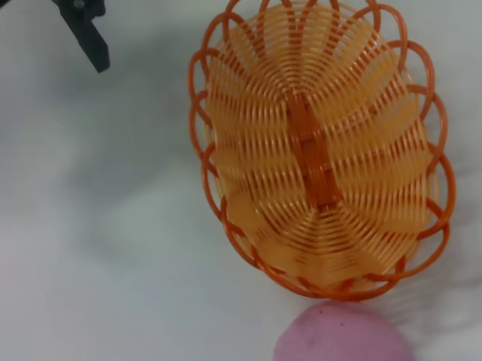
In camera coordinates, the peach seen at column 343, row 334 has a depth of 18.8 cm.
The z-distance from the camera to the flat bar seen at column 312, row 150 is 25.9 cm.
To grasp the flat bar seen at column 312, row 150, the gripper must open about 1.9 cm.
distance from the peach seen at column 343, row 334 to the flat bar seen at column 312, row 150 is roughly 10.7 cm
